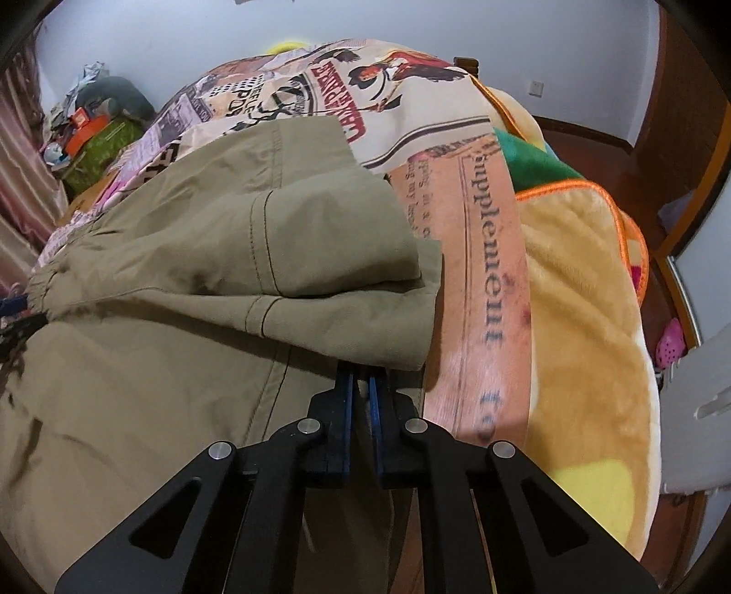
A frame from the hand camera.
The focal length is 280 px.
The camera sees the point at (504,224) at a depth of 14.8 centimeters.
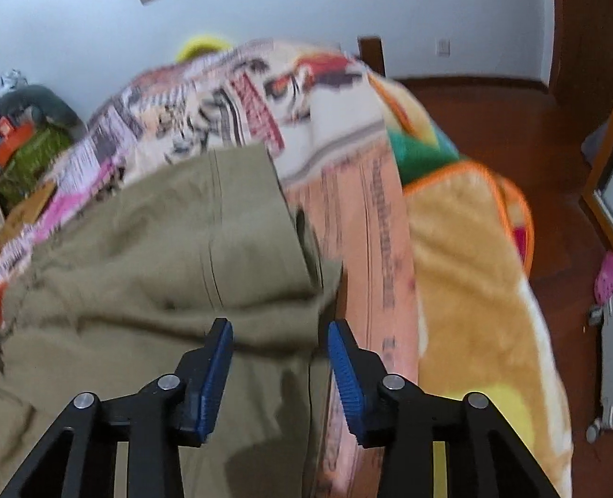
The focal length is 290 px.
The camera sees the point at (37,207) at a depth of 58.9 centimeters.
